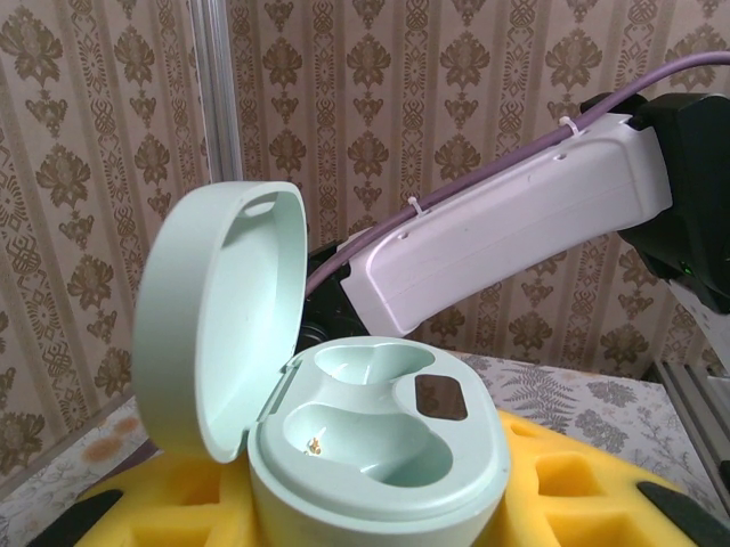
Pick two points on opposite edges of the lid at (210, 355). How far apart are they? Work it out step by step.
Real size ≈ 3.7 cm
Opposite edges: (193, 455), (241, 182)
Size in pixels = sqrt((241 - 193)^2 + (455 - 182)^2) = 277 px
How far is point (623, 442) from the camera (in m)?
0.523
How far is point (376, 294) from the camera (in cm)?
24.3
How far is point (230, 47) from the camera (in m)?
0.708
